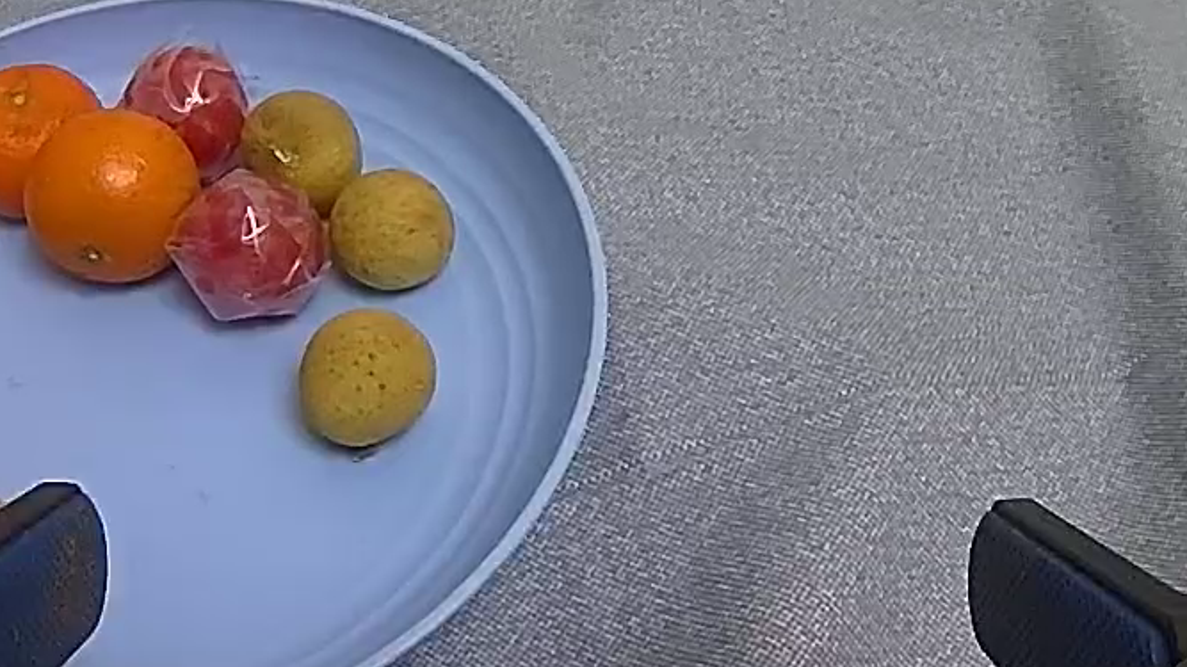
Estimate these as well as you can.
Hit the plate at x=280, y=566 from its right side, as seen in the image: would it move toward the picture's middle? no
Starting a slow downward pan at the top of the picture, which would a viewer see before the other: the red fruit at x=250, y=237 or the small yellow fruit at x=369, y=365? the red fruit
